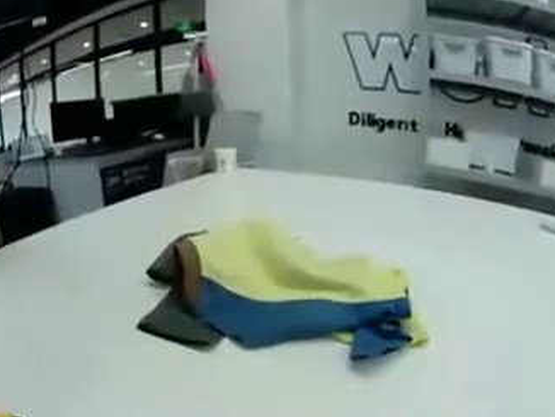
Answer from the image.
**Question:** Point column 200, row 279 or point column 479, row 373: which one is farther away from the camera?
**Answer:** Point column 200, row 279 is further.

**Question:** Between point column 452, row 324 and point column 12, row 390, how far is it? Round it.
**Answer:** About 44 cm, straight-line.

**Question:** Range to point column 492, row 167? Round it.
**Answer:** 203 cm.

**Question:** Say whether point column 452, row 324 is located less than 50 cm from the camera that shot this.
**Answer:** Yes

**Question:** Looking at this photo, is point column 123, row 371 or point column 375, row 314 farther from where the picture was taken?
**Answer:** Point column 375, row 314 lies farther out.

**Question:** Point column 12, row 390 is how far from the camera? Round it.
**Answer:** Around 21 cm.

